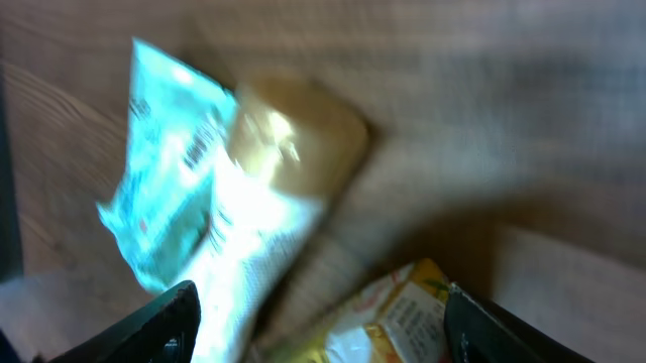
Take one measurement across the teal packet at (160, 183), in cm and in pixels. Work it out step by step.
True size ≈ 12.6 cm
Endpoints: (140, 282), (186, 65)
Size in pixels = √((186 - 140)² + (282 - 65)²) = 222 px
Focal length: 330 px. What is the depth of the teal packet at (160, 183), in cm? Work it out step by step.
Depth = focal length · true size / size in pixels = 330 · 12.6 / 222 = 18.7 cm
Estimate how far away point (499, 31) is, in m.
0.110
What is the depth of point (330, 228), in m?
0.157
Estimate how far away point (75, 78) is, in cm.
26.6
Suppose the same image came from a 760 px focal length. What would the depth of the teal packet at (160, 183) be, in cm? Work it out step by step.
Depth = focal length · true size / size in pixels = 760 · 12.6 / 222 = 43.1 cm
